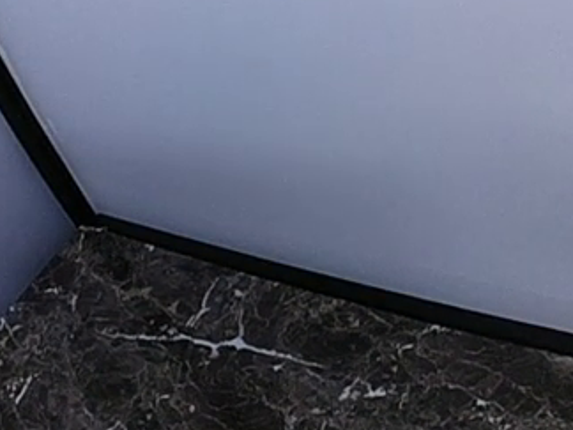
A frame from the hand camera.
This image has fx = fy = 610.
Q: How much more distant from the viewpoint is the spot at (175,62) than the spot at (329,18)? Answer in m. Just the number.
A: 0.127
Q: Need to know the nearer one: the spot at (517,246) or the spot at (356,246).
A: spot at (517,246)
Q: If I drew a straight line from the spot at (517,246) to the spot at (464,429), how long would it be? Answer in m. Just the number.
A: 0.163
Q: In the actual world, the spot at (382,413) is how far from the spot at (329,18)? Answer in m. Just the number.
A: 0.335
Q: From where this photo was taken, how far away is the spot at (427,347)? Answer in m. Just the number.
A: 0.548
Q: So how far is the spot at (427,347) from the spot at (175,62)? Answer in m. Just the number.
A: 0.357
